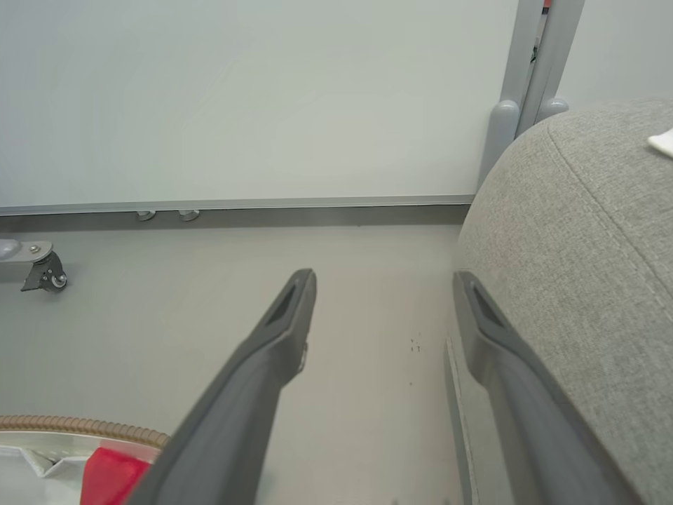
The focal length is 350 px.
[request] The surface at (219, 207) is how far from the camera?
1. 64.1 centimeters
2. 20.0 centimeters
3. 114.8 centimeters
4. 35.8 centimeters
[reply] 1
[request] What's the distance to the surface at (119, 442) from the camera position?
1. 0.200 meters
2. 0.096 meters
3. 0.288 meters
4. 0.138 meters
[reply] 3
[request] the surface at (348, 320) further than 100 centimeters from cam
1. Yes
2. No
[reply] 2
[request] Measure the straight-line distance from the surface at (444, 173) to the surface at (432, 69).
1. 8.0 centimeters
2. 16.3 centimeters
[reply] 2
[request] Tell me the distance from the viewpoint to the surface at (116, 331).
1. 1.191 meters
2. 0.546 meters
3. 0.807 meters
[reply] 2
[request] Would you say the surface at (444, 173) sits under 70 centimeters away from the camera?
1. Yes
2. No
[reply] 1
